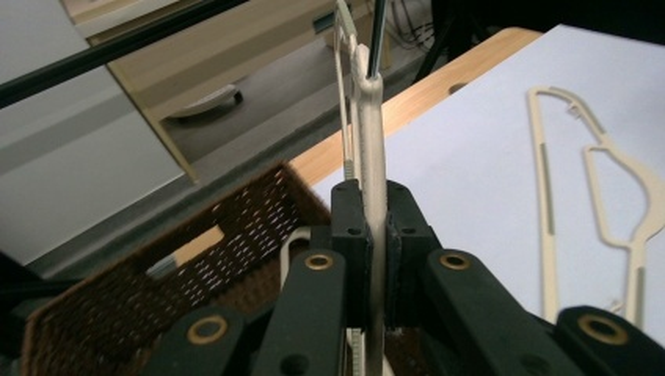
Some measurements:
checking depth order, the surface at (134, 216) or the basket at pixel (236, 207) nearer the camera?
The basket at pixel (236, 207) is closest.
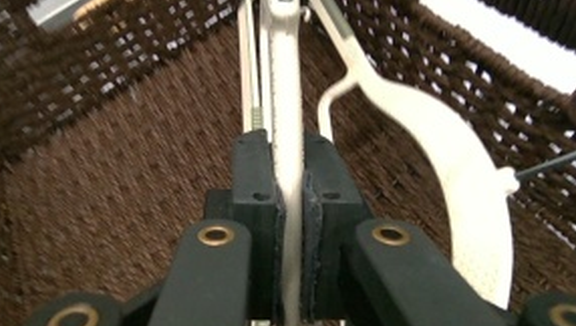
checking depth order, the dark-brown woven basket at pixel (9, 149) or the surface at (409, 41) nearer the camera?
The surface at (409, 41) is closest.
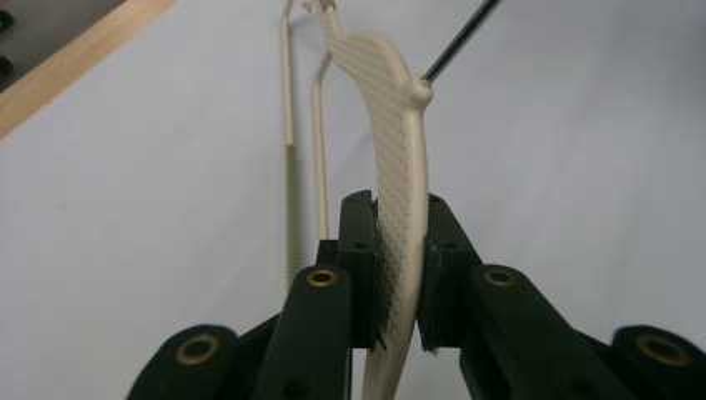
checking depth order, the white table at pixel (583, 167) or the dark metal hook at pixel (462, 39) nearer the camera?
The white table is closest.
